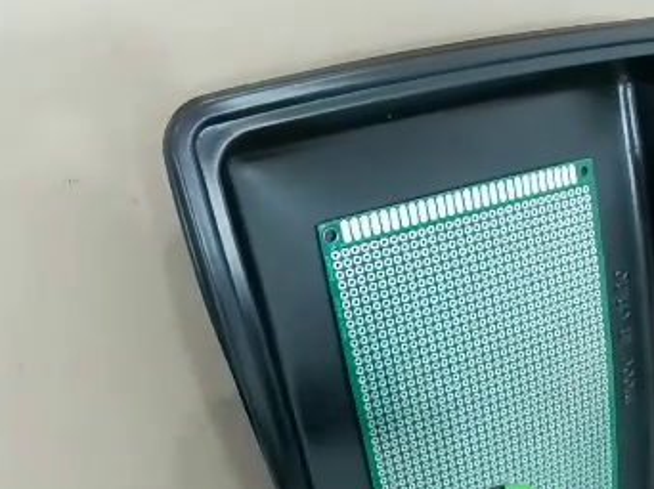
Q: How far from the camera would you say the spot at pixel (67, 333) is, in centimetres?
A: I'd estimate 15.1 centimetres.
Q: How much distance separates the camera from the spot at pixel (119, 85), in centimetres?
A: It's 14.7 centimetres away.
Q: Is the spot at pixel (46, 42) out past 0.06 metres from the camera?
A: yep
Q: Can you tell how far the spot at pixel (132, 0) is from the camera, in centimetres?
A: It's about 14.5 centimetres away.
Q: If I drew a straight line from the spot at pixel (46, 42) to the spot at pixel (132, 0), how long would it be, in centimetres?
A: 2.1 centimetres
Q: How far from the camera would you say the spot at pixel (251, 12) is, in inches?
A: It's 6.0 inches away.
